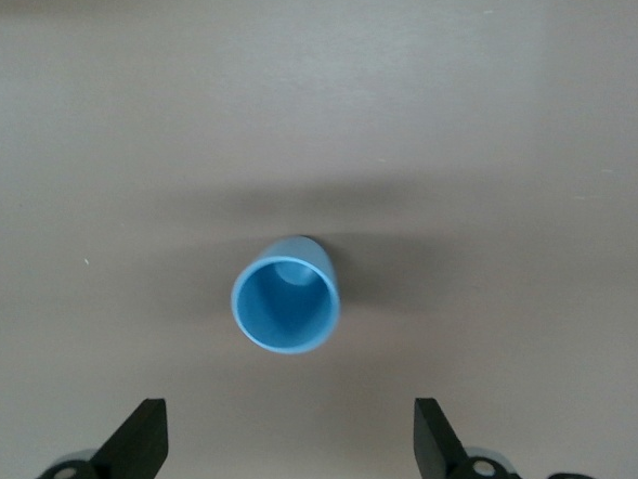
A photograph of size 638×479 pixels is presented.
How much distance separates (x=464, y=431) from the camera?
1.533ft

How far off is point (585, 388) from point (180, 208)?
1.518ft

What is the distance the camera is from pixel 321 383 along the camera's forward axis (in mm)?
458

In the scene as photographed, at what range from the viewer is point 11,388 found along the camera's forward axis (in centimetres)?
48.1

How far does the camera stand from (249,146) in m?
0.39

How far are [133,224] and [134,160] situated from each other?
0.06 metres

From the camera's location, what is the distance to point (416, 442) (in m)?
0.14

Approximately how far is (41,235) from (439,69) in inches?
16.27

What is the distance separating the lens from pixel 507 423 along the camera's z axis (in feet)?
1.51

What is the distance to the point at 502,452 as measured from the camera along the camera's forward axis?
47.3 cm

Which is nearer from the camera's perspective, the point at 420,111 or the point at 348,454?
the point at 420,111

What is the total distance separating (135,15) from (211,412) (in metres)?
0.41

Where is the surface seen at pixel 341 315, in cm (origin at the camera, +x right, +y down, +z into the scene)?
(2.4, 7.9, 43.3)

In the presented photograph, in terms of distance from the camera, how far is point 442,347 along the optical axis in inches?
17.21

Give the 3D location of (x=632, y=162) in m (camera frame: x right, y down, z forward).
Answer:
(0.280, -0.069, 0.373)

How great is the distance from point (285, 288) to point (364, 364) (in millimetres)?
126

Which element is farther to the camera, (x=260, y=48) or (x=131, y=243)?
(x=131, y=243)

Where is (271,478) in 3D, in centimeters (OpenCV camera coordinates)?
(-5.8, 29.1, 50.1)

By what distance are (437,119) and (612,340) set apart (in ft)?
0.96

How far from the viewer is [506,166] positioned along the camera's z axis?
0.38 metres

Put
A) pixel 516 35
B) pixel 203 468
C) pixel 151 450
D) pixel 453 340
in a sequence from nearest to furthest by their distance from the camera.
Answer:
pixel 151 450 → pixel 516 35 → pixel 453 340 → pixel 203 468

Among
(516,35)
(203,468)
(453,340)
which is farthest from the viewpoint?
(203,468)

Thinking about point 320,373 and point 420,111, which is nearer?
point 420,111
